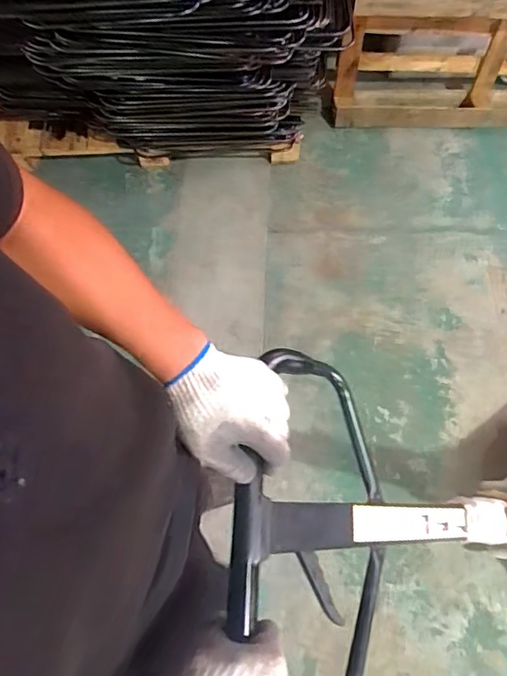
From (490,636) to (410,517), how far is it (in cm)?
89.8

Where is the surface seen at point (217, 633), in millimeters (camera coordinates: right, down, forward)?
(-28, 271, 529)

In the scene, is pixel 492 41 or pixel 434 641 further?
pixel 492 41

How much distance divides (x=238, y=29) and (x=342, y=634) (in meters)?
1.48

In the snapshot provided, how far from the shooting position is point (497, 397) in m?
1.52

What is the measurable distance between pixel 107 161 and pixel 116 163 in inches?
1.09

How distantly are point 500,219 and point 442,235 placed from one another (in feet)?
0.78

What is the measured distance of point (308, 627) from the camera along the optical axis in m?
1.32

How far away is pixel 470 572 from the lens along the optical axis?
142.2cm

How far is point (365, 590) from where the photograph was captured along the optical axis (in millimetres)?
645

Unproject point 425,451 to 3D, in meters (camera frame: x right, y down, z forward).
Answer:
(0.510, 0.316, 1.478)

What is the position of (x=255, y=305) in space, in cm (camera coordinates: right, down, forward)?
(1.4, -11.8, 159.7)

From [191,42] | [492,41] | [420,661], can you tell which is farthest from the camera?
[492,41]

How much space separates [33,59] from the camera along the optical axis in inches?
46.81

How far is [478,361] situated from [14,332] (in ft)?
4.98

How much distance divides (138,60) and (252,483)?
1.05 metres

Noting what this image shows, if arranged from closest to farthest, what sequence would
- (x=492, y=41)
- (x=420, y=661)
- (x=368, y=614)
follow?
(x=368, y=614) < (x=420, y=661) < (x=492, y=41)

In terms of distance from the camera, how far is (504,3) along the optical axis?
50.93 inches

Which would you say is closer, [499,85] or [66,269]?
[66,269]

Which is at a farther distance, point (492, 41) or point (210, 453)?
point (492, 41)

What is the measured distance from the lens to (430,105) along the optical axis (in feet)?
5.54

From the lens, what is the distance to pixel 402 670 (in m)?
1.34

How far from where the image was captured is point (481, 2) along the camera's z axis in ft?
4.28
